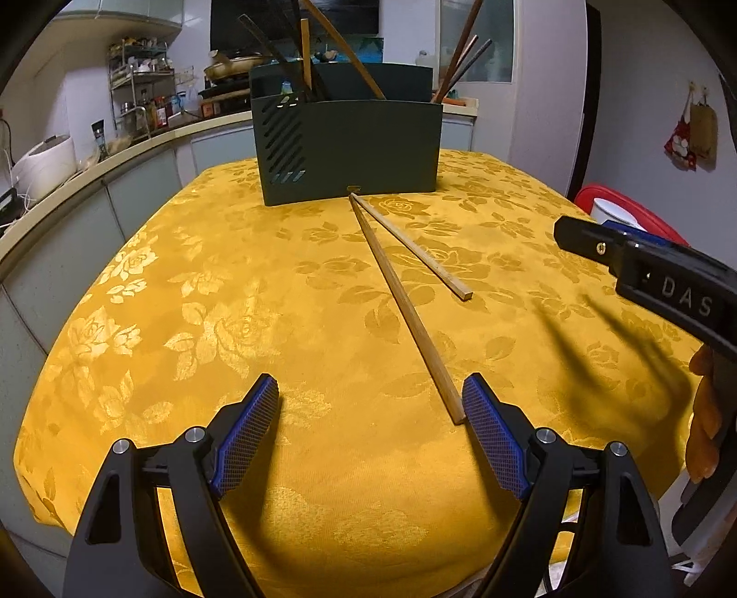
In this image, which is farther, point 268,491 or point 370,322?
point 370,322

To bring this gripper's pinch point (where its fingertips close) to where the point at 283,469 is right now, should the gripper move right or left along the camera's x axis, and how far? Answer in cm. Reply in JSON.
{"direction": "left", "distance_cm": 3.4}

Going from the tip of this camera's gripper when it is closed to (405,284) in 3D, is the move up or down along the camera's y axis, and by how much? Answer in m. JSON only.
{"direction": "up", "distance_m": 0.049}

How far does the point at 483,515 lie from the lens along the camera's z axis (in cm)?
8.0

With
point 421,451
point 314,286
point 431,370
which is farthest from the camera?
point 314,286

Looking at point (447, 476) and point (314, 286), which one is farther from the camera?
point (314, 286)

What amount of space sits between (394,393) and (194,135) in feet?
3.864

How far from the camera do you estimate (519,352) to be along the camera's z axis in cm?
14.3

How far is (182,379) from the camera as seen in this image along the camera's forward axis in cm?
12.7

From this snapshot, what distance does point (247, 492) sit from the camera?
0.289 feet

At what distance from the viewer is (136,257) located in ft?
0.748

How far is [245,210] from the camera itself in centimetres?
29.1

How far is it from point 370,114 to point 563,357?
0.918 ft

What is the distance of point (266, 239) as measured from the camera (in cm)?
23.5

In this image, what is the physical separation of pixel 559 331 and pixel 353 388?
13.5 centimetres

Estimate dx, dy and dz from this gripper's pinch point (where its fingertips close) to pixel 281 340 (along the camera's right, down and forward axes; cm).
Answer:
(-4.7, -1.6, 2.0)

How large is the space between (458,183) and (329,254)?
255 millimetres

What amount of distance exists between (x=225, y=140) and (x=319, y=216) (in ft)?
3.024

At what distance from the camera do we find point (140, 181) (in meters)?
0.636

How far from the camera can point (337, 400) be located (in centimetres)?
12.4

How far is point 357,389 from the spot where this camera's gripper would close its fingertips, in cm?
0.7

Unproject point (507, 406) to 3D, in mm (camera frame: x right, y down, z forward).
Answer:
(49, 35, 86)

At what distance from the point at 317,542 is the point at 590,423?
13.9 cm

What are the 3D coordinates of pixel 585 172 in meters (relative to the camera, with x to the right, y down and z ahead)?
(1.685, -1.030, 1.536)

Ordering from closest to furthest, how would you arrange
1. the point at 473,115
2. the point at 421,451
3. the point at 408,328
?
1. the point at 421,451
2. the point at 408,328
3. the point at 473,115

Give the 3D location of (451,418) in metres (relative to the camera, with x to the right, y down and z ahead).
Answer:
(0.037, 0.050, 0.116)
